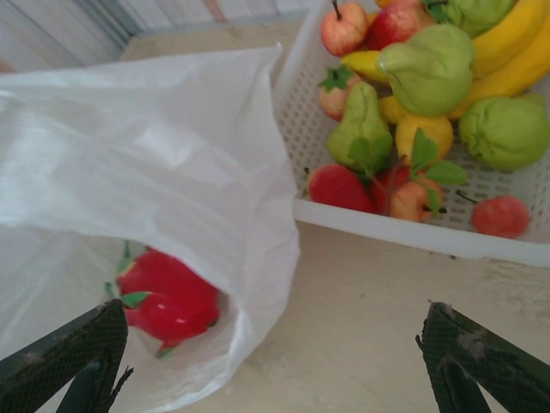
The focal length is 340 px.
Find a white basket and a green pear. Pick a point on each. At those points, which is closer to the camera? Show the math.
White basket: pixel (304, 125), depth ≈ 36.7 cm
Green pear: pixel (426, 68), depth ≈ 26.1 cm
Compare the depths: 26.1 < 36.7
Closer to the camera: green pear
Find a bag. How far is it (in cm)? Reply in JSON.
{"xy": [159, 154], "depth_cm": 21.2}
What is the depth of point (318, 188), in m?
0.329
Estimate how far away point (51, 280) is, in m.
0.337
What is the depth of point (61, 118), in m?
0.226
